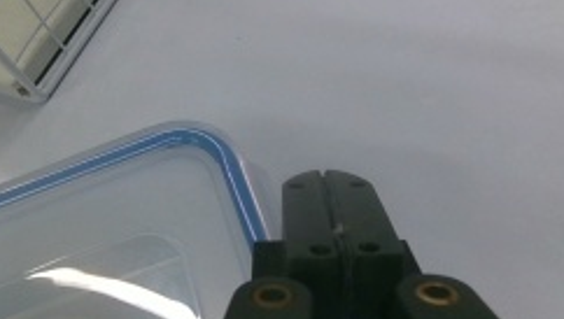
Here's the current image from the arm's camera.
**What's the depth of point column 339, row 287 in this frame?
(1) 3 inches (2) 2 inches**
1

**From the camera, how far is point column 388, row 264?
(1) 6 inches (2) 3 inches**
2

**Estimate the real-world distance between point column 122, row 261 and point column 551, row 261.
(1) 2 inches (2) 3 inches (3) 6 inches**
3

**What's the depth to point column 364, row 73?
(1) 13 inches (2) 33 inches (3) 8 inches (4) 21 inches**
3

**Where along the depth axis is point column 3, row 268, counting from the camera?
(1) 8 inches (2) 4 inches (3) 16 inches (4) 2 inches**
1

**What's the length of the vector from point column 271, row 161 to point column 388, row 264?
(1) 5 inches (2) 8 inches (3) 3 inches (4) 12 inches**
1

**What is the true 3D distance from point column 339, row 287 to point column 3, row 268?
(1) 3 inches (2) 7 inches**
2

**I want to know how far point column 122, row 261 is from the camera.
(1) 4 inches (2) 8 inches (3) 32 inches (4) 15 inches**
2

